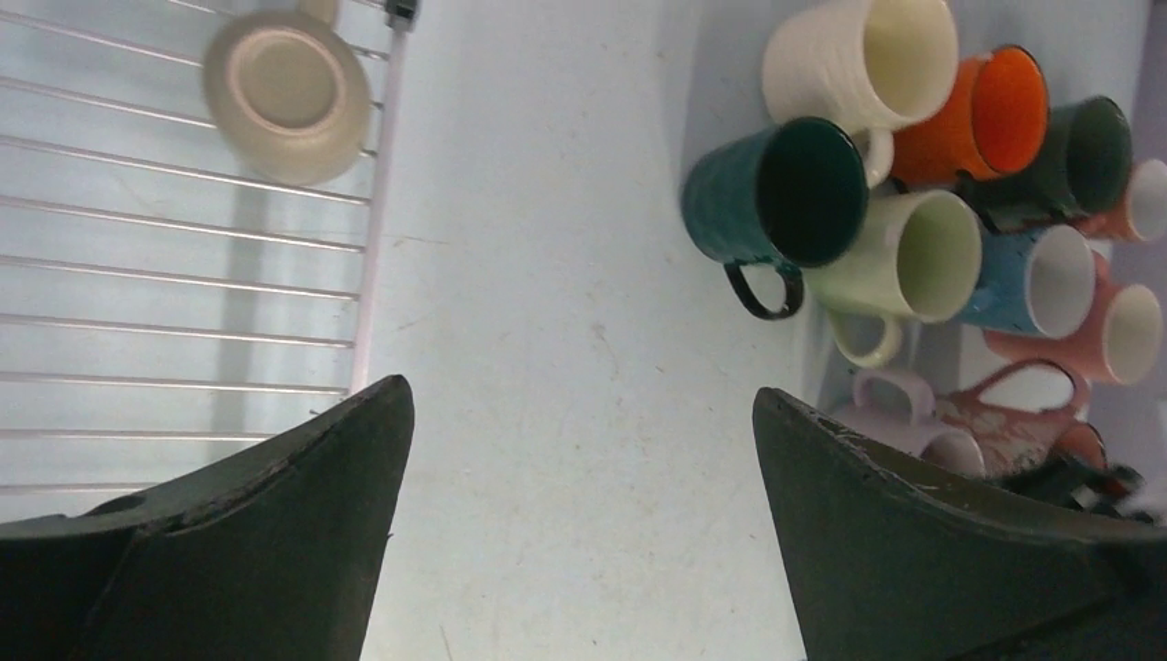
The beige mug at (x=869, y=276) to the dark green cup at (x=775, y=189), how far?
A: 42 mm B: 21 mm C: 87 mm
C
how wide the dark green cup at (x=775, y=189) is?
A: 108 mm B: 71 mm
A
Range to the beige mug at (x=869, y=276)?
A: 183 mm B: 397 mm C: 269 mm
B
